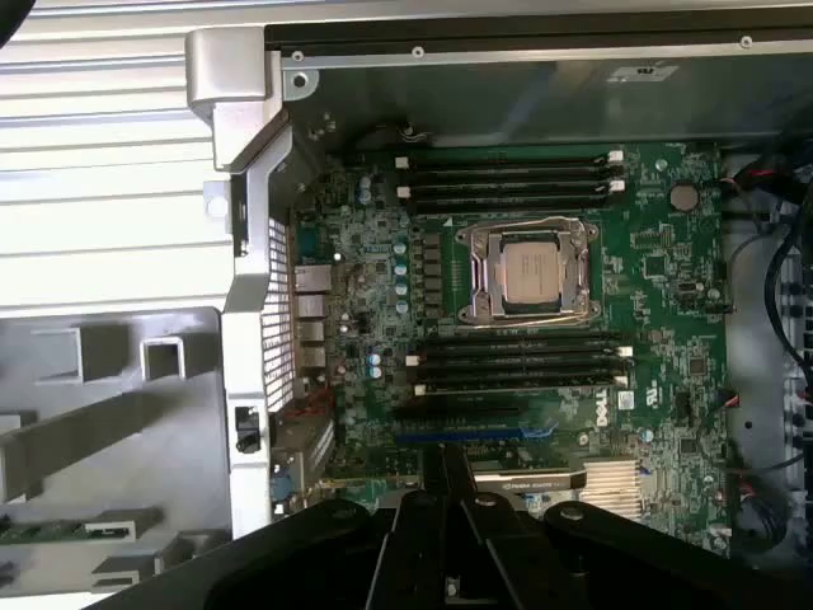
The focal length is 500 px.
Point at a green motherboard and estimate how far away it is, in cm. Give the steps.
Position in the image: (619, 425)
Edge pixels: (324, 348), (724, 348)
Size in pixels = 724 - 324 = 400 px
True size ≈ 28.8 cm
Depth = focal length × true size / size in pixels = 500 × 28.8 / 400 = 36.0 cm
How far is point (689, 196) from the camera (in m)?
0.351
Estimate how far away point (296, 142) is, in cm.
23.4
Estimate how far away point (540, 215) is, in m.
0.357
